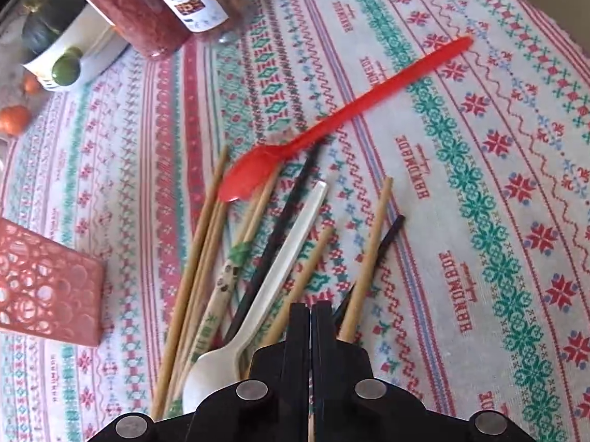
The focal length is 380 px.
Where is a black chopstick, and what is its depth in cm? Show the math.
Position in the image: (280, 227)
Edges: (230, 340), (319, 141)
Apparent size = sqrt((319 - 230)**2 + (340 - 141)**2) = 218 px
True size ~ 12.8 cm
Depth = focal length * true size / apparent size = 380 * 12.8 / 218 = 22.3 cm
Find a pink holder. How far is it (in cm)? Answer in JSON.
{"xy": [18, 281], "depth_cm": 18.5}
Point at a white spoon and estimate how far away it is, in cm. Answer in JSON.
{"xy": [214, 370], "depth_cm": 18.1}
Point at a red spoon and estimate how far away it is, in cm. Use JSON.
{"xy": [254, 165], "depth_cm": 22.8}
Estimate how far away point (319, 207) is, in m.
0.214
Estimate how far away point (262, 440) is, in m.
0.068
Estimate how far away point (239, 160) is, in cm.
23.5
